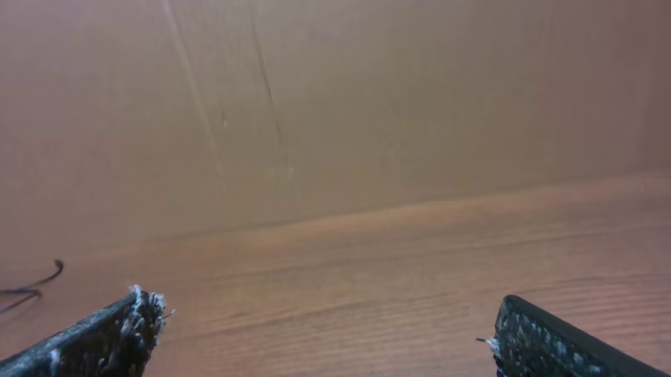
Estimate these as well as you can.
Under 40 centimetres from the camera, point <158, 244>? no
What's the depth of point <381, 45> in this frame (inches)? 22.4 inches
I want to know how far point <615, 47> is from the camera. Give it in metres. 0.534 metres
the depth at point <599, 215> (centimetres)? 48.9 centimetres
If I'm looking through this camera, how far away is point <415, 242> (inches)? 20.9 inches
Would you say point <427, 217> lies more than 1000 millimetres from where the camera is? no
